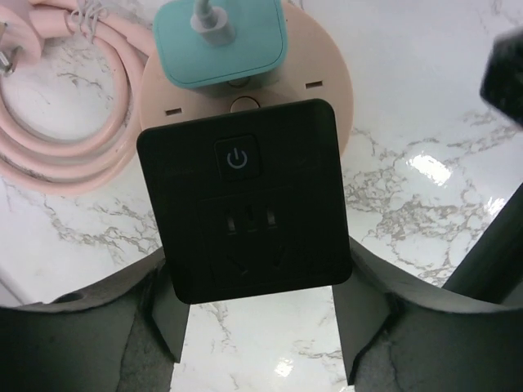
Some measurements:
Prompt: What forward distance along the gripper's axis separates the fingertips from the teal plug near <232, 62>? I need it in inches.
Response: About 0.7 inches.

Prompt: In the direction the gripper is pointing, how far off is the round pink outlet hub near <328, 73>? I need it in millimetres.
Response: 47 millimetres.

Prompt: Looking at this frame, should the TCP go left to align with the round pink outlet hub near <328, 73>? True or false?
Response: False

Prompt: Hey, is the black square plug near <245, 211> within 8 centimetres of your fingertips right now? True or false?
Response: True

